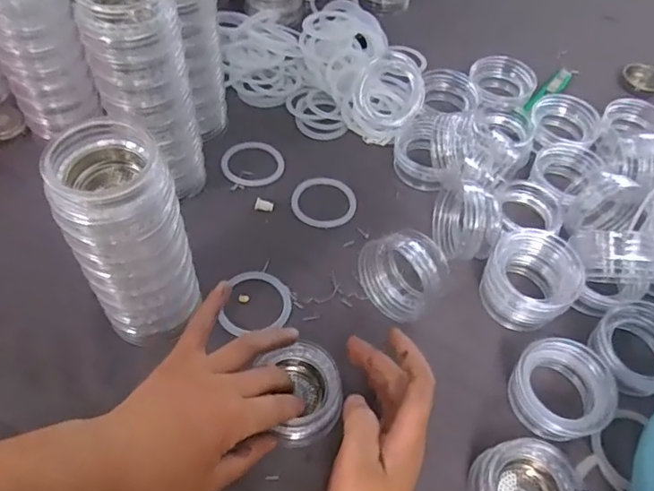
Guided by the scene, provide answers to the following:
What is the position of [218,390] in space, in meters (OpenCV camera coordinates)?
(-0.063, 0.084, 0.317)

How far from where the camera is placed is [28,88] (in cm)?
47.5

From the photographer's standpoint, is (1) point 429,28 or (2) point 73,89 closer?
(2) point 73,89

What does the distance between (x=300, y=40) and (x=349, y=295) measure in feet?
1.002

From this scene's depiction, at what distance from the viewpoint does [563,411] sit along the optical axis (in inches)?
15.86

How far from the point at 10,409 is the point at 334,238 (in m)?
0.282

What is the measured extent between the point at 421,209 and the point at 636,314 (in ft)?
0.639

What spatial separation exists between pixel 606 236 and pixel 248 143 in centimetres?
32.9

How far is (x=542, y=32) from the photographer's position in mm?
800

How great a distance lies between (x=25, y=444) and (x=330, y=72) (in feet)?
1.451

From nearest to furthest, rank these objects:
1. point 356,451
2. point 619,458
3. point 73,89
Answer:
point 356,451, point 619,458, point 73,89

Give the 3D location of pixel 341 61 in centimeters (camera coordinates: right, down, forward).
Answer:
(1.6, -19.7, 58.8)

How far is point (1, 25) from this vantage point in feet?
1.390

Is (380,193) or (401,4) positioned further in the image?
(401,4)

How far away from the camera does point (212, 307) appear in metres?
0.349

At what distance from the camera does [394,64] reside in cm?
56.9

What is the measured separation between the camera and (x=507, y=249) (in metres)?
0.442

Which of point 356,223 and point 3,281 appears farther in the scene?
point 356,223

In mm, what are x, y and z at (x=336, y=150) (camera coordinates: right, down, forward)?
(9, -93, 542)

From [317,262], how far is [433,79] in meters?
0.252

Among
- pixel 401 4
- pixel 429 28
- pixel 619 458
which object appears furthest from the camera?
pixel 429 28

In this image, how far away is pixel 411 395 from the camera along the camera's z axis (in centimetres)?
33.2

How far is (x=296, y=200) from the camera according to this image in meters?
0.505
